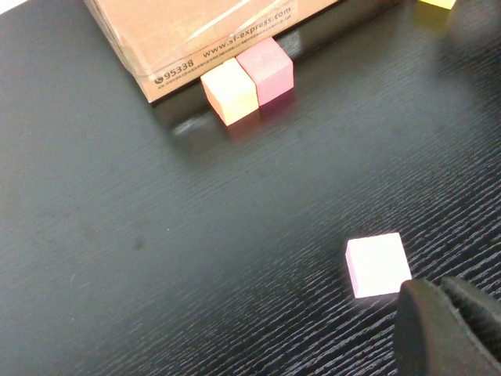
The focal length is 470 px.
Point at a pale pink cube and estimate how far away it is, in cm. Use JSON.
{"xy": [377, 265], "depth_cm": 33.6}
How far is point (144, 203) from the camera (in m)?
0.41
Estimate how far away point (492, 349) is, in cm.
8.7
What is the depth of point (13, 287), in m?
0.39
